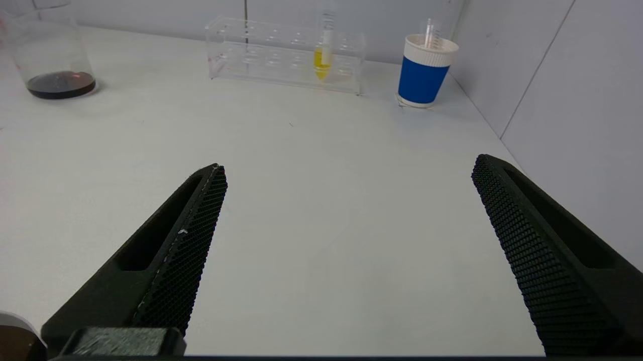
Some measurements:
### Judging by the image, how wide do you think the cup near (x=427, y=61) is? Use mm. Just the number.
63

